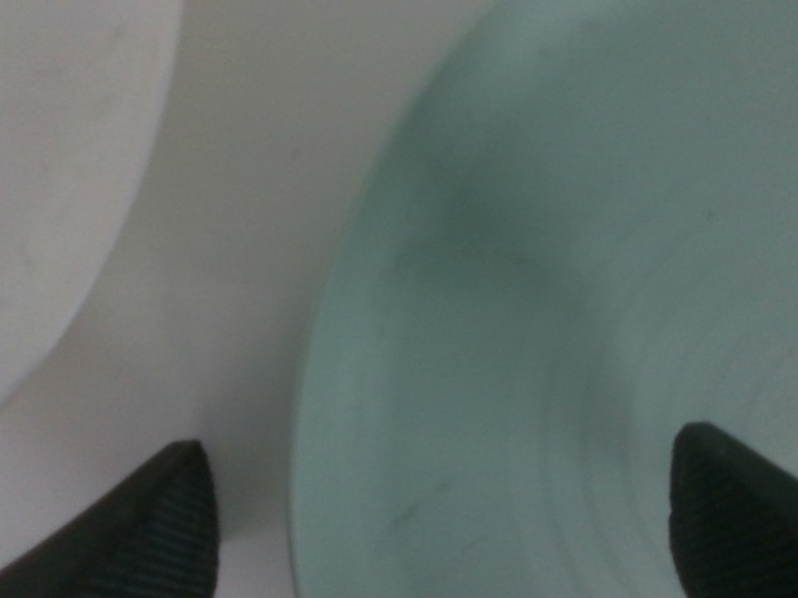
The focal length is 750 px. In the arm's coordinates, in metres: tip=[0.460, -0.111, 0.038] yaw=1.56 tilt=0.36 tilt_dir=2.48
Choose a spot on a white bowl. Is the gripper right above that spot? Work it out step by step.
White bowl: at (30, 80)
Spot straight below the gripper: (436, 479)
Offset right in the picture ≈ -0.061 m
Offset up in the picture ≈ 0.067 m
Picture right, in the arm's axes = (cos(yaw), sin(yaw)) = (cos(1.56), sin(1.56)) = (0.011, 1.000)
Picture up, in the arm's axes = (-sin(yaw), cos(yaw)) = (-1.000, 0.011)
Move = offset right × picture right + offset up × picture up = -0.061 × (0.011, 1.000) + 0.067 × (-1.000, 0.011) = (-0.068, -0.060) m
New position = tip + move = (0.460, -0.111) + (-0.068, -0.060) = (0.392, -0.171) m
Distance to move = √((-0.068)² + (-0.060)²) = 0.091 m
Lined up (within 0.02 m)? 0.091 ≥ 0.02, so no
